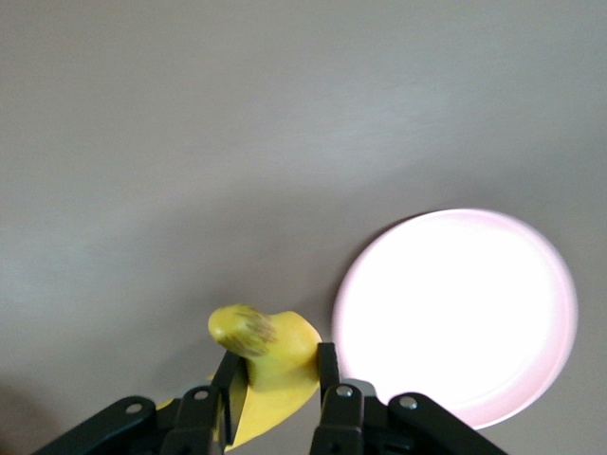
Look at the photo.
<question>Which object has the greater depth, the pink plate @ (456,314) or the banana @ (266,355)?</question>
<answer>the pink plate</answer>
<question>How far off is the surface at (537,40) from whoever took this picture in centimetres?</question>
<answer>about 30.1 centimeters</answer>
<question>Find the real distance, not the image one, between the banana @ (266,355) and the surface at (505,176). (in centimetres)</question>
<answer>about 27.4 centimeters</answer>
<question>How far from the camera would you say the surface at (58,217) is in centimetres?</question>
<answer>about 32.6 centimeters</answer>
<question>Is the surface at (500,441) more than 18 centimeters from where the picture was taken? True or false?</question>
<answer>true</answer>
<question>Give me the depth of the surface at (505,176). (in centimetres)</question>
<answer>about 31.6 centimeters</answer>
